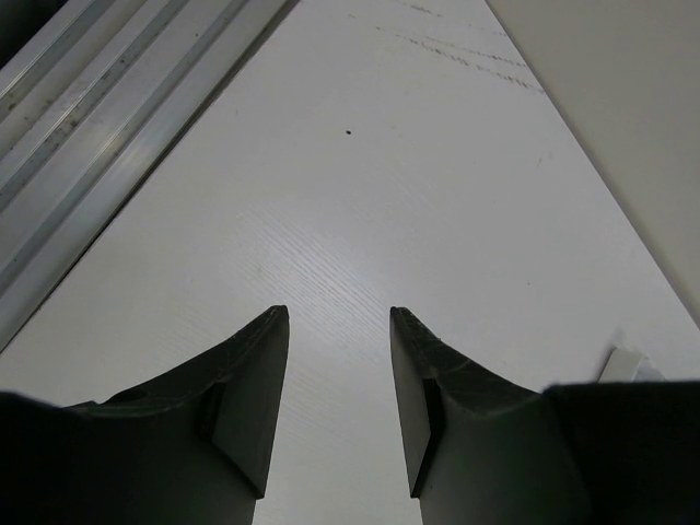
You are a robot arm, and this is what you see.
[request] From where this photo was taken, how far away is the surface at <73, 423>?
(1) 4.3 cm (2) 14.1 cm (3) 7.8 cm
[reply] (1) 4.3 cm
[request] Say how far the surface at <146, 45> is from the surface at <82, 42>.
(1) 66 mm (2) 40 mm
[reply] (2) 40 mm
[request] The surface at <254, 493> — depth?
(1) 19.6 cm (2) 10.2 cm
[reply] (2) 10.2 cm
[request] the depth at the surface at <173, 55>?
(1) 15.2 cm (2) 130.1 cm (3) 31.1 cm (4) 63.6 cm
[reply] (3) 31.1 cm
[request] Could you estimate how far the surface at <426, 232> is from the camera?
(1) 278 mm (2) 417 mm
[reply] (2) 417 mm
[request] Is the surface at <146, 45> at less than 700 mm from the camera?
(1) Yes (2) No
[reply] (1) Yes
